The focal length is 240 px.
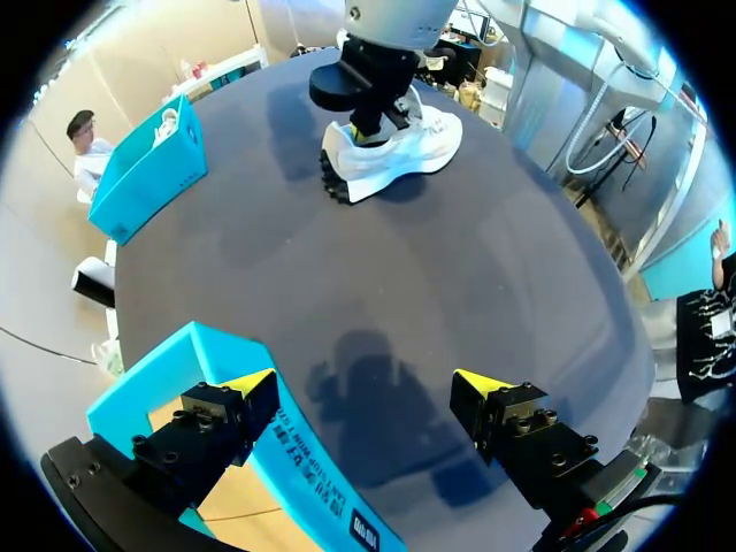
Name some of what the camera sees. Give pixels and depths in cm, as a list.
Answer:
- shoebox wall (286, 461): 15.8 cm
- shoe (398, 155): 31.6 cm

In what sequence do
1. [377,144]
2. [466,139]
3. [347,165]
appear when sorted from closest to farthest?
[347,165]
[377,144]
[466,139]

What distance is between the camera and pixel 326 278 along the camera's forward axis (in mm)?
323

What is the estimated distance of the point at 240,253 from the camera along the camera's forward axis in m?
0.342

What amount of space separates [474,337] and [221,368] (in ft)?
0.944

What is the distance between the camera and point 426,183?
1.239 feet

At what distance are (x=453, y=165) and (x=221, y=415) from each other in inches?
18.60

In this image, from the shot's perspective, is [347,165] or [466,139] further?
[466,139]

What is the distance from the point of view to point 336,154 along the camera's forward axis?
11.41 inches

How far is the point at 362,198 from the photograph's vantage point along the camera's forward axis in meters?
0.360

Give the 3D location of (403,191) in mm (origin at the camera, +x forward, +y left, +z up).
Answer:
(372, -60, 145)

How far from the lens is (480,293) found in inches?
12.21

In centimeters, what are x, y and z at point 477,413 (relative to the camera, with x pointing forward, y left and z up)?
(7.9, -4.5, -5.3)

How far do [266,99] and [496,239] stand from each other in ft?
2.343

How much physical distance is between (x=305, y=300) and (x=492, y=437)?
280 mm

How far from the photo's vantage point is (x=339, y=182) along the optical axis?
342mm

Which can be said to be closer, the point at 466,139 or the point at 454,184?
the point at 454,184

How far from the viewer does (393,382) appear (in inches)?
10.83
